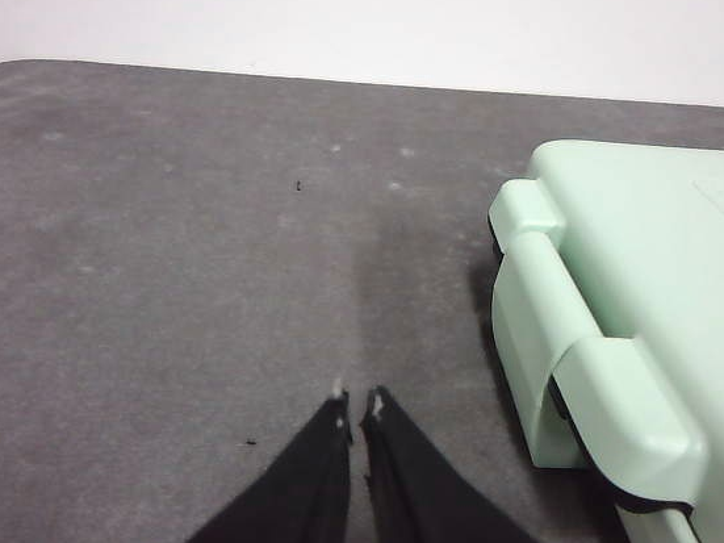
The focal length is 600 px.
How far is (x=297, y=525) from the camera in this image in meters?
0.075

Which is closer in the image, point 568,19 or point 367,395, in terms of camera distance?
point 367,395

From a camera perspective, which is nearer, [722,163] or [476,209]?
[722,163]

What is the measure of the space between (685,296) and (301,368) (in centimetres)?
17.0

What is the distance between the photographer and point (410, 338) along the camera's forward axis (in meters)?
0.319

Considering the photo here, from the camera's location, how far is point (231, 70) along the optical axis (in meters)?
0.681

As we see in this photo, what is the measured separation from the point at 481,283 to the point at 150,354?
0.195 metres

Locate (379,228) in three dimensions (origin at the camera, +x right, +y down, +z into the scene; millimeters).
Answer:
(12, -30, 415)

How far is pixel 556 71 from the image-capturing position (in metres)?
0.690

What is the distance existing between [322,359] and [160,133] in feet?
1.036

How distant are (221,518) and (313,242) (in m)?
0.319

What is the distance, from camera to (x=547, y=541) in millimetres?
227

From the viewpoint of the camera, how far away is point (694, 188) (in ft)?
0.968

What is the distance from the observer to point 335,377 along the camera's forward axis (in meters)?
0.290

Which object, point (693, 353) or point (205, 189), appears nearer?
point (693, 353)

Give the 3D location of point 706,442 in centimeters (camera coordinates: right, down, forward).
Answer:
(9.7, 4.8, 17.1)

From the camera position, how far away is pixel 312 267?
36.8 centimetres

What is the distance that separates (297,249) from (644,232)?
207mm

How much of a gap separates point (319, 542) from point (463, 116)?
58.7cm

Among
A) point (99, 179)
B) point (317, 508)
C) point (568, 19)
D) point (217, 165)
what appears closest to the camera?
point (317, 508)

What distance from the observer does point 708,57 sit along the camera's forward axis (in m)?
0.682

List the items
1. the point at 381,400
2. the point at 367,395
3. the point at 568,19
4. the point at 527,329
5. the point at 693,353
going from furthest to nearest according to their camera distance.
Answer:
the point at 568,19 > the point at 367,395 > the point at 527,329 > the point at 693,353 > the point at 381,400

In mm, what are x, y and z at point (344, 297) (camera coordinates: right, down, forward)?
(-10, 15, 345)
